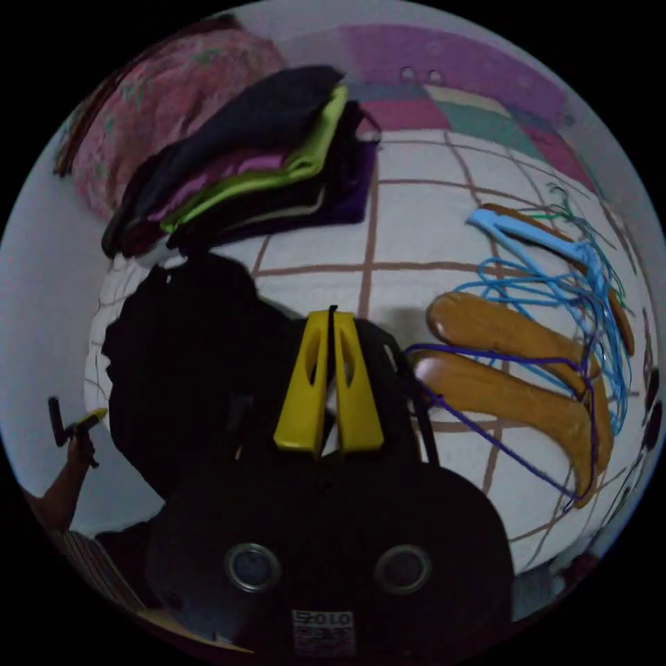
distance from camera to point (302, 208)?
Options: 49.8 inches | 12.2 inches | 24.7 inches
12.2 inches
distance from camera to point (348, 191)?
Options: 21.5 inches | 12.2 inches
12.2 inches
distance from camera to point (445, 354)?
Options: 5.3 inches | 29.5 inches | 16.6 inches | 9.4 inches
9.4 inches
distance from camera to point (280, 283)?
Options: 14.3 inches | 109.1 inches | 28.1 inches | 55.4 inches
14.3 inches
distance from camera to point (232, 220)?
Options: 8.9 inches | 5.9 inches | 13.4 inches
13.4 inches
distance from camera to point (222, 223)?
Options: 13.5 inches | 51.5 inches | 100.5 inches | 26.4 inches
13.5 inches
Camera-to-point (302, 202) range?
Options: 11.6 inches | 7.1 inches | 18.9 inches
11.6 inches
